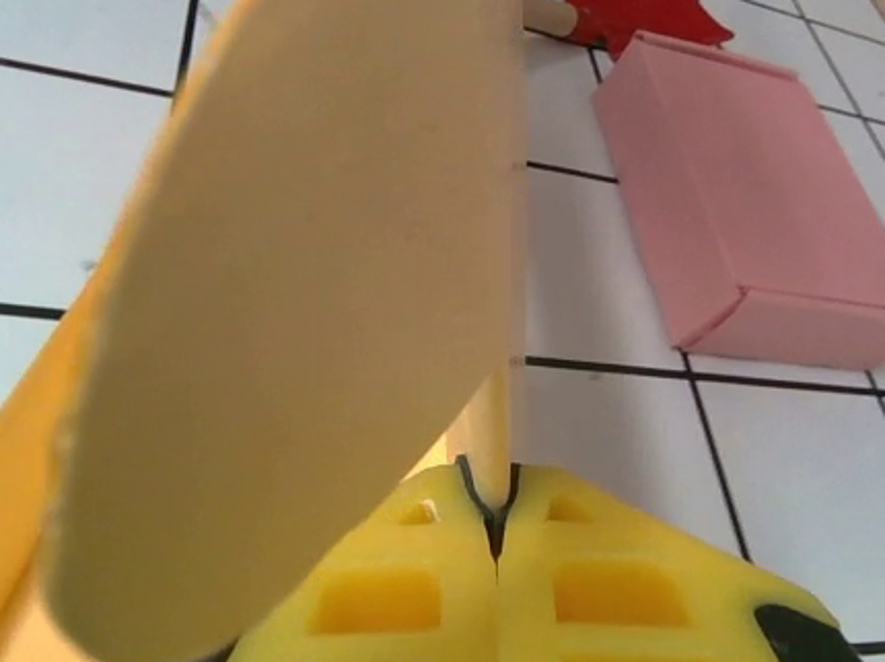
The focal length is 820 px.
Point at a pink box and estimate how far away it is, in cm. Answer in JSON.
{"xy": [772, 258], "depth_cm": 31.4}
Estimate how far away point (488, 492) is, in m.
0.082
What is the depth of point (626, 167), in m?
0.370
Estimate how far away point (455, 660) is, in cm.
5.7
